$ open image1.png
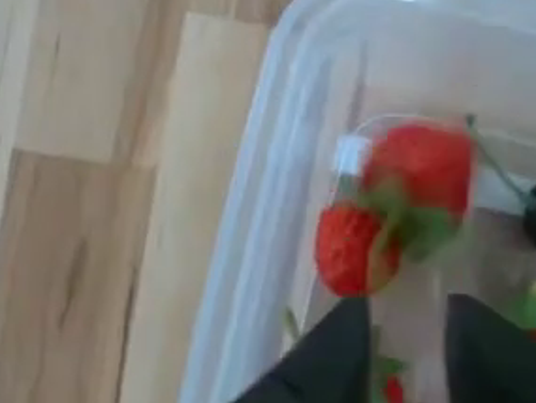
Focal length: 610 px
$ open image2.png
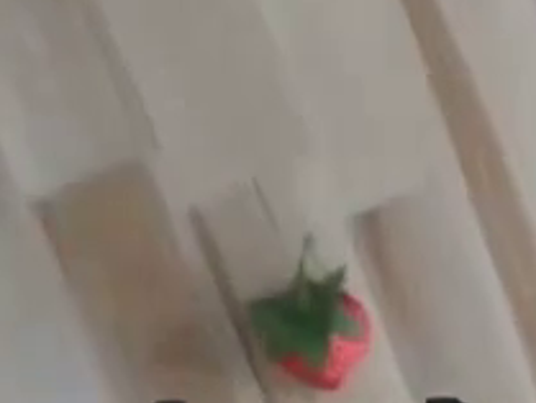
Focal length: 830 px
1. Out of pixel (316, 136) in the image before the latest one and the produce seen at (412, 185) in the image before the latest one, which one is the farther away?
pixel (316, 136) in the image before the latest one
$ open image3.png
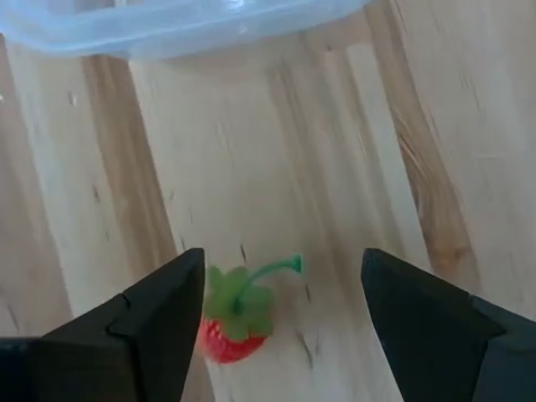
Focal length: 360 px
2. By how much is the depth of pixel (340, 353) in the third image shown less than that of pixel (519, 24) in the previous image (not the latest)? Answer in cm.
16
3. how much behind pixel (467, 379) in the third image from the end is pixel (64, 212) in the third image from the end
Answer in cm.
11
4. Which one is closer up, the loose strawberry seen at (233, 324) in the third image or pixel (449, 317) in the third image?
pixel (449, 317) in the third image
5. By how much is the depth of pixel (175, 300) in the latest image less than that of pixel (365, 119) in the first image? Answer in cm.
11
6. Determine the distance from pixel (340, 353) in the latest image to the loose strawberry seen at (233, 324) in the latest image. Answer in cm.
4
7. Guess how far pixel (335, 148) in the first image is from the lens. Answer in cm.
19
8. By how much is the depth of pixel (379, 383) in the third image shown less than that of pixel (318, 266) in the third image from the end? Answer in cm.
3
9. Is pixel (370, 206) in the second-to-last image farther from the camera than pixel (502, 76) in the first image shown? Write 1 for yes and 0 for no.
1
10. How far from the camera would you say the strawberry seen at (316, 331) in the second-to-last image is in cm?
25
